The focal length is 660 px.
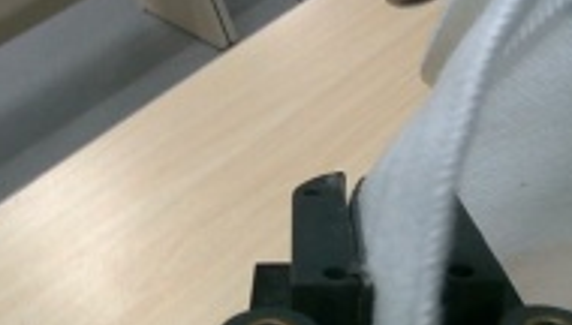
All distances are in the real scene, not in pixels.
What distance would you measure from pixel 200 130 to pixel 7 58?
7.104 ft

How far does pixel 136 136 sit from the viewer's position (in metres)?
0.492

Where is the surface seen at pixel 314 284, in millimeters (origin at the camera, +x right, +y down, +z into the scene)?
(4, 15, 80)

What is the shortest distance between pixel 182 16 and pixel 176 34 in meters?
0.096

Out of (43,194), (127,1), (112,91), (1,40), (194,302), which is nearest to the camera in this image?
(194,302)

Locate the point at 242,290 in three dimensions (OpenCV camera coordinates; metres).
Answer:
(-0.023, 0.068, 0.349)

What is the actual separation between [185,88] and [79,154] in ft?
0.313

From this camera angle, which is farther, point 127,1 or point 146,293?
point 127,1

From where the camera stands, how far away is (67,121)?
1.948 meters

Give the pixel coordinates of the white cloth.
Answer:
(401,272)

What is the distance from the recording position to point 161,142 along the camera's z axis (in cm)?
47.6

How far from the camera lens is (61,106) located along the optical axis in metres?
2.029

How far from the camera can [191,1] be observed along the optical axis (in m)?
1.956

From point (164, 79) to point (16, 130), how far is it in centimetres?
46.9

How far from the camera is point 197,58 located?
2026 millimetres

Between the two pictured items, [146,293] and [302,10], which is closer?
[146,293]

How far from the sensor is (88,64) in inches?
86.03

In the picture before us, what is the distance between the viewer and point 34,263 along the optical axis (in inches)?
16.46
